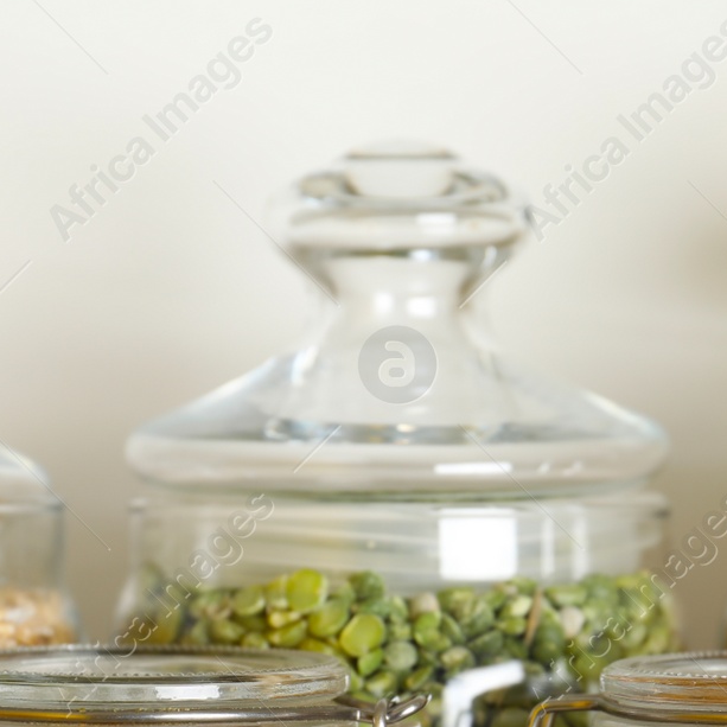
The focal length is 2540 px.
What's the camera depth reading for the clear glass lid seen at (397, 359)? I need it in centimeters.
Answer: around 52.6 cm
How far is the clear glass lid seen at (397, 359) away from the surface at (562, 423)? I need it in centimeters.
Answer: around 3.7 cm
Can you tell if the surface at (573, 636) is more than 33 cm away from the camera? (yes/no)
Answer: yes
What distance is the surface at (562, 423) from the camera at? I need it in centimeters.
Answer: around 52.2 cm
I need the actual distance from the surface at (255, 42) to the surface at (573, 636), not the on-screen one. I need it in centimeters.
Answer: around 19.6 cm
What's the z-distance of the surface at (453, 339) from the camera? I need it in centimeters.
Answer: around 53.3 cm
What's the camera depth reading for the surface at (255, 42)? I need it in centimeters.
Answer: around 61.8 cm
